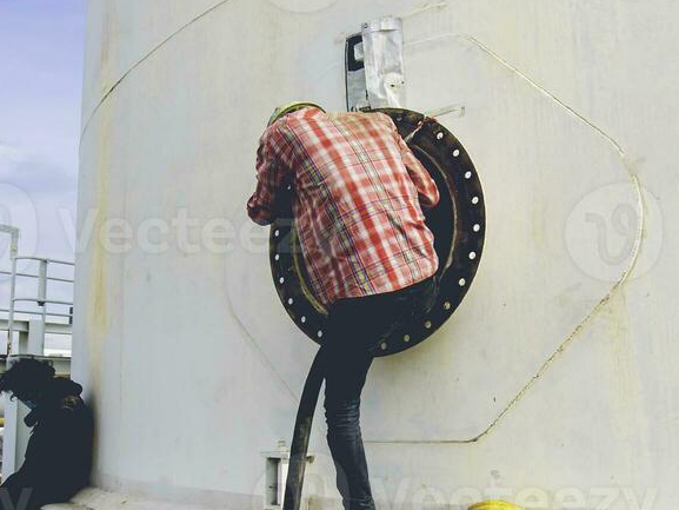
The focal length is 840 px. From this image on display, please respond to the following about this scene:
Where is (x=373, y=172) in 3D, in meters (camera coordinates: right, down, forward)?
(0.14, -0.32, 3.26)

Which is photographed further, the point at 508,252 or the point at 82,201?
the point at 82,201

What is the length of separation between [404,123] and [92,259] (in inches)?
117

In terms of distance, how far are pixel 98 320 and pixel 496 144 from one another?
10.5 ft

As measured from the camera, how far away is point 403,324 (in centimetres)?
357

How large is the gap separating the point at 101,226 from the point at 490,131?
10.1 feet

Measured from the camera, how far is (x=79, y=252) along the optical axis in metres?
6.26

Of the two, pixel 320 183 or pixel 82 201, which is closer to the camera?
pixel 320 183

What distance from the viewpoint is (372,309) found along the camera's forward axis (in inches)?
124

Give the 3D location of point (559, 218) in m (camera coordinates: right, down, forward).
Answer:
(0.90, -0.15, 3.39)

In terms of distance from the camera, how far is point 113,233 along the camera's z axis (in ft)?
17.9

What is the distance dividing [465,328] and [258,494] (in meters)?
1.32

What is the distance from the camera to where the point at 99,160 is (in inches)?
232

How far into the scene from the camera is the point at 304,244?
10.9 ft

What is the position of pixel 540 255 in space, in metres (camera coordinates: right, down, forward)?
(0.83, 0.00, 3.42)

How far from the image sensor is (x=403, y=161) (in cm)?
339

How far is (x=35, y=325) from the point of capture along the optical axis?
7.77 metres

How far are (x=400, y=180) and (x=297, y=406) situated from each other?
1.27 metres

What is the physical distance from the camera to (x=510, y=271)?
3.48 m

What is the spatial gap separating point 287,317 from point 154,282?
3.88 ft
